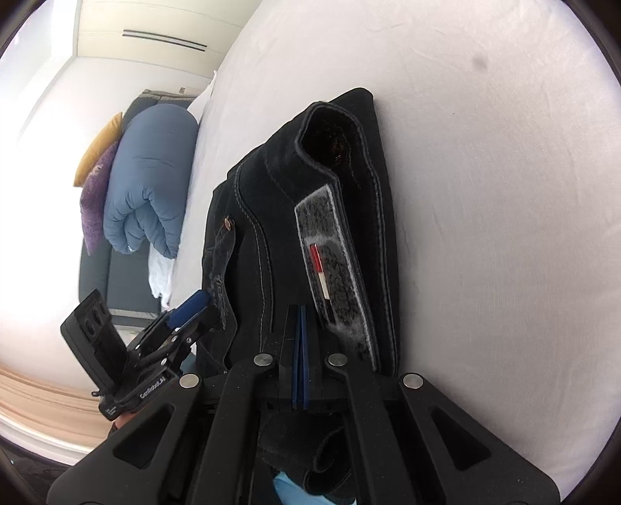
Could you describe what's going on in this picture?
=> A black gripper is positioned over a folded dark garment with contrast stitching, lying on a pale fabric surface. Another handheld gripper-like device is visible at the left. In the background there are a rolled blue duvet and some cushions in a bright room.
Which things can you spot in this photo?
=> I can see a folded black garment, a pale sheet, black gripper parts, a rolled blue duvet, and yellow and purple cushions.
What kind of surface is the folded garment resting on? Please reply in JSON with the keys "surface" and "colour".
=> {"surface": "smooth fabric, like a sheet", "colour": "white"}
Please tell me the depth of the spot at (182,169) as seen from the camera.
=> I'd estimate 89.0 centimeters.
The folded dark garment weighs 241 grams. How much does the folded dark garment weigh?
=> It weighs 241 grams.
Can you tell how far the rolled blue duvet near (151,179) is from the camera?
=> About 77.0 centimeters from the camera.
